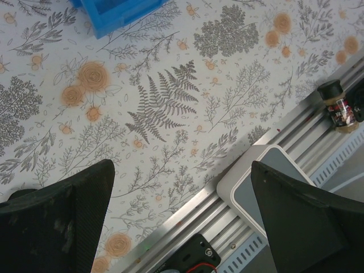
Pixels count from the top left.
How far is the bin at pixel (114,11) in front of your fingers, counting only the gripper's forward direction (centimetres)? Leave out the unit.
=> 23.0
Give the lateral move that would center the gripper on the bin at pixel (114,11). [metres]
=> left by 0.090
